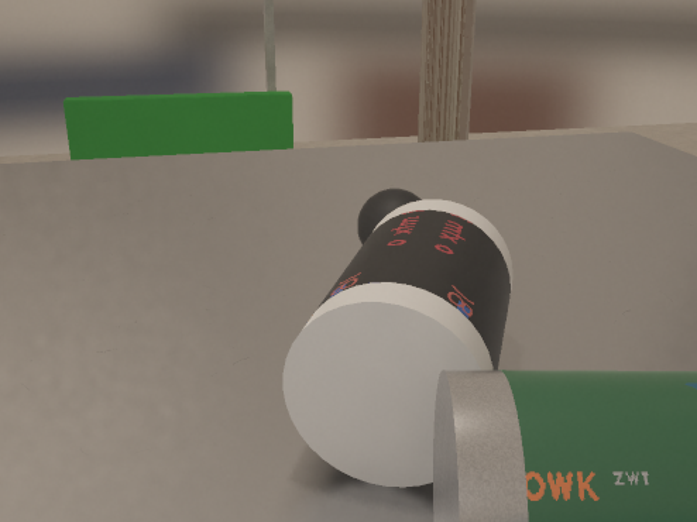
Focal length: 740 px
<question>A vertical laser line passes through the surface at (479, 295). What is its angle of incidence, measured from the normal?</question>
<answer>48 degrees</answer>
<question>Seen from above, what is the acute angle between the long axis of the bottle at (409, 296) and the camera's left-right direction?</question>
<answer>74 degrees</answer>
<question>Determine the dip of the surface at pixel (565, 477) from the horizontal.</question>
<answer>40 degrees</answer>
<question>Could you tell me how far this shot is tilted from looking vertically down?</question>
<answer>67 degrees</answer>
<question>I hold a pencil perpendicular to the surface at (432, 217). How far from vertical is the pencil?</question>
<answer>1 degree</answer>
